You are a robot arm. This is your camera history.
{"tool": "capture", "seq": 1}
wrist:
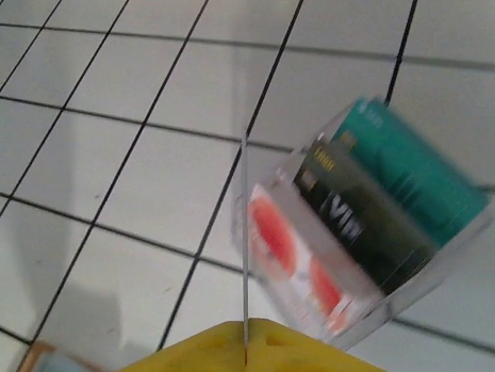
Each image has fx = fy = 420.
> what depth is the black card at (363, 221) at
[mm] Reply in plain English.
237 mm, roughly.
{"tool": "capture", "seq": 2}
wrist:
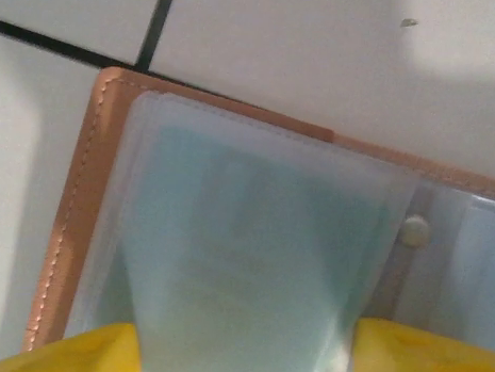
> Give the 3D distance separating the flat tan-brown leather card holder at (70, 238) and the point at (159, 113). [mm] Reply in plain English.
I'd say 40 mm.
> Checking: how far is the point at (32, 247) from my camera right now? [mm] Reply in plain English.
The depth is 110 mm.
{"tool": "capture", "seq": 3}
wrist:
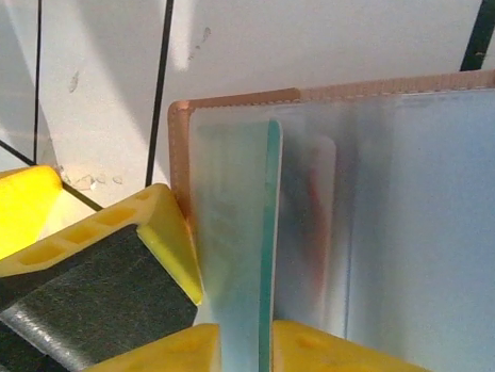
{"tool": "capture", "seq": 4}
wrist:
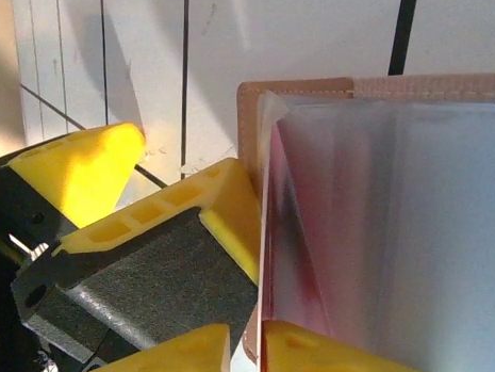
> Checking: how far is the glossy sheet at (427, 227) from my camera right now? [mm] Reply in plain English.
That's 93 mm.
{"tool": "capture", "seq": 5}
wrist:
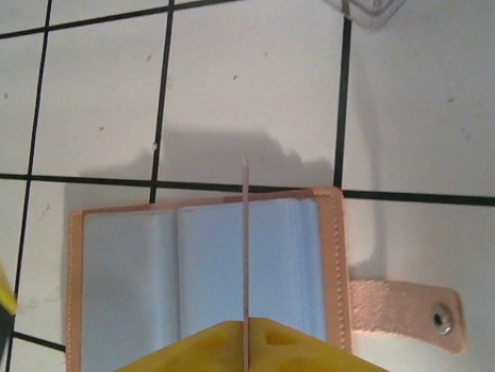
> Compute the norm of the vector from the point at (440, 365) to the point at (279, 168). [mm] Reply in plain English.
Around 106 mm.
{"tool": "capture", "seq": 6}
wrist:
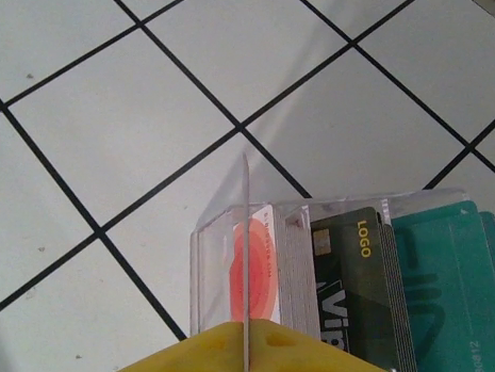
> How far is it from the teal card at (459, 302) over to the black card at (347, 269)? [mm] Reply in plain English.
It's about 42 mm.
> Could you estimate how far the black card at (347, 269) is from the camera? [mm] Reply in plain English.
I'd say 172 mm.
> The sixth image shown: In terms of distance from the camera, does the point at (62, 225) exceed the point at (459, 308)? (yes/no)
yes
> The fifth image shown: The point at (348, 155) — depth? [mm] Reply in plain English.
189 mm, roughly.
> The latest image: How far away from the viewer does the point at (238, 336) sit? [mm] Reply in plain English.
I'd say 80 mm.
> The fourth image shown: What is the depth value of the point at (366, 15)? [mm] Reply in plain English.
102 mm, roughly.
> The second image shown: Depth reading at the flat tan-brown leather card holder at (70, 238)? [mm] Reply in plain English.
I'd estimate 108 mm.
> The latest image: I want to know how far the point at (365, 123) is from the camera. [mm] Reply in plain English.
I'd estimate 260 mm.
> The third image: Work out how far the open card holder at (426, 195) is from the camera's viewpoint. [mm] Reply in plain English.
That's 90 mm.
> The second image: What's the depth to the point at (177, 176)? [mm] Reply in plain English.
Somewhere near 105 mm.
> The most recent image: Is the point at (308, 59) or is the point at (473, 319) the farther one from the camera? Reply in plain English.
The point at (308, 59) is deeper.
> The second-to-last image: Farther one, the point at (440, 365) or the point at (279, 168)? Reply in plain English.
The more distant is the point at (279, 168).
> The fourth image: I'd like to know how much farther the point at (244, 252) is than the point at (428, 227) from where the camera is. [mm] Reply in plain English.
About 24 mm further away.
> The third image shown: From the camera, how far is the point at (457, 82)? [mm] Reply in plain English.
Looks like 90 mm.
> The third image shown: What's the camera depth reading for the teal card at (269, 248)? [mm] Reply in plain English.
Its depth is about 102 mm.
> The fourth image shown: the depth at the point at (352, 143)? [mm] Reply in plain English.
Roughly 107 mm.
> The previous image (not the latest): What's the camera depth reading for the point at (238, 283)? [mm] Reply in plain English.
The point at (238, 283) sits about 198 mm away.
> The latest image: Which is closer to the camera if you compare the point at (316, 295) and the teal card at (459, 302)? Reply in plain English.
Closer: the teal card at (459, 302)
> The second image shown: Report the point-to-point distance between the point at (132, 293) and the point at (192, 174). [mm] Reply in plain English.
Around 34 mm, point to point.
